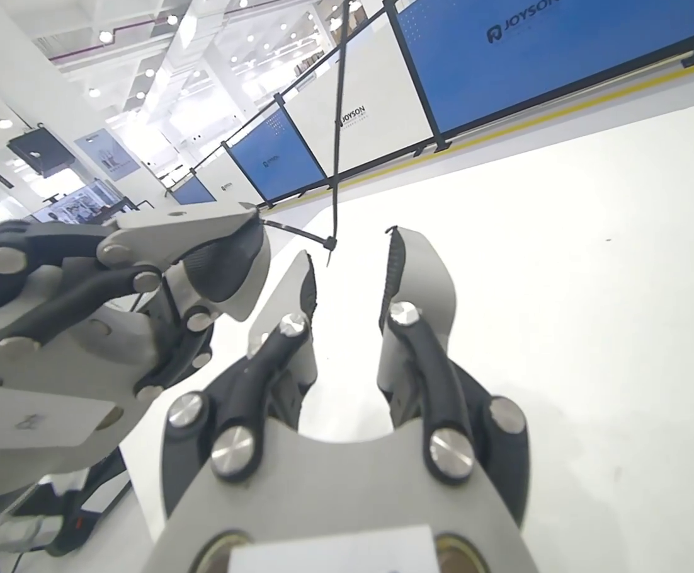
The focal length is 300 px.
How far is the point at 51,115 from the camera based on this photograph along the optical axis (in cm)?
348.7

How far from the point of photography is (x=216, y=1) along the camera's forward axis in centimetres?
512.2

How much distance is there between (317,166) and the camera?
3189 millimetres

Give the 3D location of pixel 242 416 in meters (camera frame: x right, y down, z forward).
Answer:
(-0.024, 0.030, 0.070)

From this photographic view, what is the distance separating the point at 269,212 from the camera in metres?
3.862

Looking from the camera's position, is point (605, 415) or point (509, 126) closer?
point (605, 415)

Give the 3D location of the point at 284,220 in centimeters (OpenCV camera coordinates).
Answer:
(-67.7, -77.2, 323.1)

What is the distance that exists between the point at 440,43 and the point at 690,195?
7.511 feet

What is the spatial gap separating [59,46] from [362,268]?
7731 mm

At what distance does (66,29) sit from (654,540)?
775.8 cm

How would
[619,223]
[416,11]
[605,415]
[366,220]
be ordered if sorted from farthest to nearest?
[416,11]
[366,220]
[619,223]
[605,415]

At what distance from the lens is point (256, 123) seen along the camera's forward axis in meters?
3.121

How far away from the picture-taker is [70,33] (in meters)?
4.515

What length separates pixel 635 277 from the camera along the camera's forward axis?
0.665 ft

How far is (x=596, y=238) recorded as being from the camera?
0.790ft

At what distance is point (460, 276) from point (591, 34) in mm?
2223

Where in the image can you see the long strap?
(339, 97)

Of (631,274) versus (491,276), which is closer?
(631,274)
